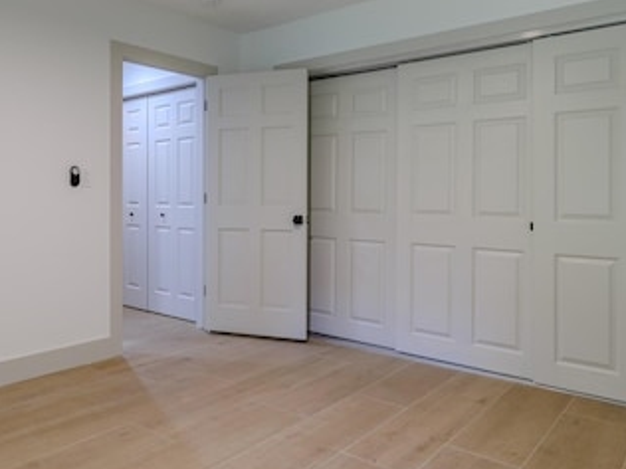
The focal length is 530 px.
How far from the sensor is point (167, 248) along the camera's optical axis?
5.04 meters

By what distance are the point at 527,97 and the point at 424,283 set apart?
1386 millimetres

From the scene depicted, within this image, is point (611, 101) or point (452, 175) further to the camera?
point (452, 175)

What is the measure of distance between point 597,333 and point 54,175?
3.38 metres

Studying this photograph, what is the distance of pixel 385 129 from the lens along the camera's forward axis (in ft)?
13.3

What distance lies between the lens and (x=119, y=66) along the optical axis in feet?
11.8

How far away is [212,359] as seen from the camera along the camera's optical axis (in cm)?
374

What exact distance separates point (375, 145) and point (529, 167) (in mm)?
1117

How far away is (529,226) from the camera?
3443 millimetres

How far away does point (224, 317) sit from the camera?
4.40m

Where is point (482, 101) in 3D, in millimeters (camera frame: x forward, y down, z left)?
(3571, -872, -1071)

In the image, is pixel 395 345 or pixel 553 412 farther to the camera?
pixel 395 345

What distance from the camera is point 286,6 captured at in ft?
13.0

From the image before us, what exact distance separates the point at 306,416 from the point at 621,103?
240 centimetres

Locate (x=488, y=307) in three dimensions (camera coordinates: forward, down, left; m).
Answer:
(3.65, 0.46, -1.10)

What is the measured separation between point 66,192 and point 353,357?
229cm

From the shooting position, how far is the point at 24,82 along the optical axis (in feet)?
10.0

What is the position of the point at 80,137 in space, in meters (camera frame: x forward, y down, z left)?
(3.38, -0.65, 1.57)

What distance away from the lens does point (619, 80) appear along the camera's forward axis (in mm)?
3099

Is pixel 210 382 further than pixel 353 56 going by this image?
No

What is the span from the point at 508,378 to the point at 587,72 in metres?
1.89
